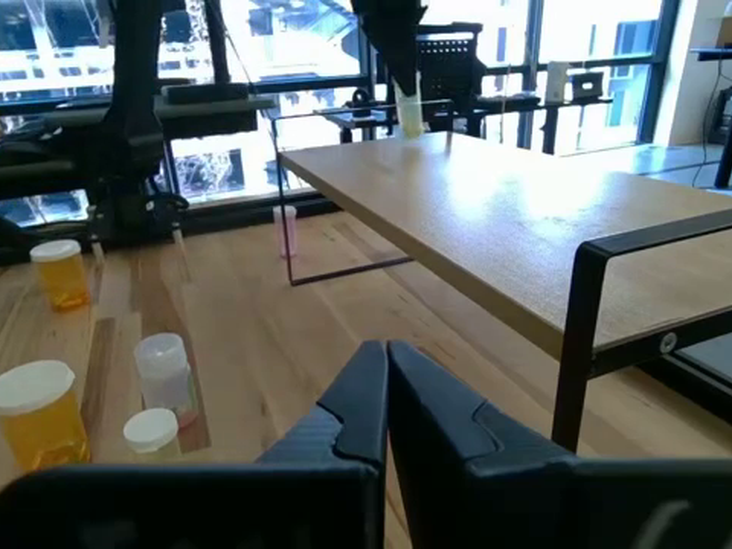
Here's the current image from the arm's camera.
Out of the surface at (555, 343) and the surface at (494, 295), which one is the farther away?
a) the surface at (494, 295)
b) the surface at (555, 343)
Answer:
a
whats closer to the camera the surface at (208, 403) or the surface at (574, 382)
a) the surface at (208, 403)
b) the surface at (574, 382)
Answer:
b
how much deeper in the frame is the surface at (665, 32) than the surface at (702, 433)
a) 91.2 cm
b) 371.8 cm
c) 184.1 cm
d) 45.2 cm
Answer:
b
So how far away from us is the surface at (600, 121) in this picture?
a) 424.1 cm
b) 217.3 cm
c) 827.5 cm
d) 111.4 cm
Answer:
a
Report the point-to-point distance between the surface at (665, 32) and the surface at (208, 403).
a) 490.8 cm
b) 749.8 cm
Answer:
a
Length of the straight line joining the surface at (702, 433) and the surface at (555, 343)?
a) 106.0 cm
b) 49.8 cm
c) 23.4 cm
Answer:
c
